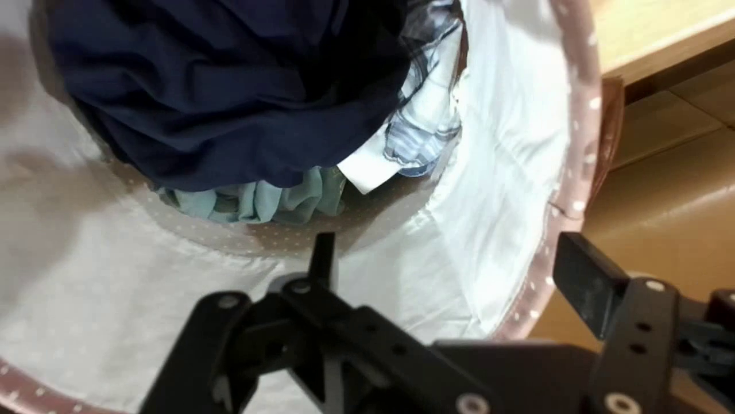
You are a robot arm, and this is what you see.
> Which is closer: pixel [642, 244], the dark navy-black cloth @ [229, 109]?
Pretty sure it's the dark navy-black cloth @ [229, 109].
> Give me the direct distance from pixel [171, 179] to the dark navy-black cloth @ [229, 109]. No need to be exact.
That's roughly 87mm.
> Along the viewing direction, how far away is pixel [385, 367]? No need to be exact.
Pixel [385, 367] sits about 81mm away.
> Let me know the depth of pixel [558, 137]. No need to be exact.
The camera is 198mm from pixel [558, 137].
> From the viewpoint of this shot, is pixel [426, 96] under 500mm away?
Yes
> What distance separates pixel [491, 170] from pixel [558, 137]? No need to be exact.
Looks like 104mm.
